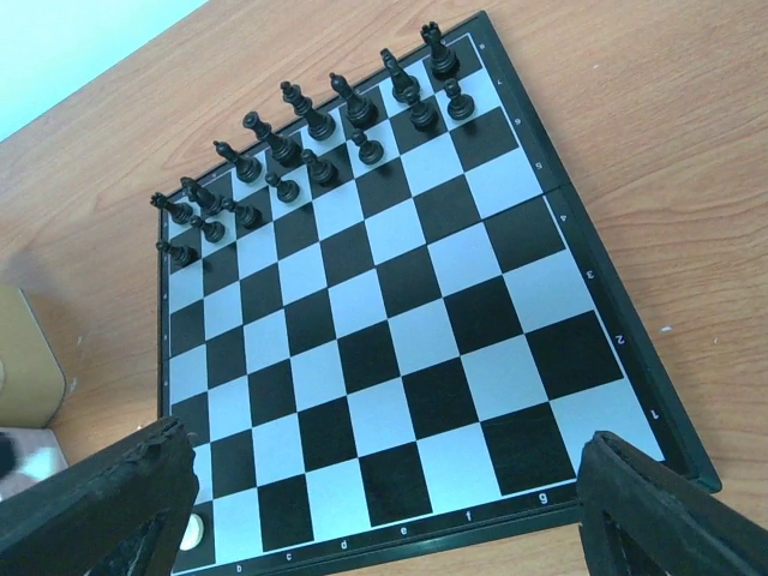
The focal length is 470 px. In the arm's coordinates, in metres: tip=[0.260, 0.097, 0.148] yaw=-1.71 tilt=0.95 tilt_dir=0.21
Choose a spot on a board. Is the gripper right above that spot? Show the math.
Board: pixel (396, 360)
Where the gripper would land: (520, 461)
Gap right in the image ≈ -0.056 m
Gap up in the image ≈ 0.050 m
Image right, in the arm's axes = (cos(yaw), sin(yaw)) = (cos(-1.71), sin(-1.71)) = (-0.139, -0.990)
Image up, in the arm's axes = (-sin(yaw), cos(yaw)) = (0.990, -0.139)
Move = gap right × image right + gap up × image up = -0.056 × (-0.139, -0.990) + 0.050 × (0.990, -0.139) = (0.057, 0.048) m
New position = tip + move = (0.260, 0.097) + (0.057, 0.048) = (0.317, 0.145) m
Distance to move = √(0.057² + 0.048²) = 0.075 m
Lined up (within 0.02 m)? 0.075 ≥ 0.02, so no
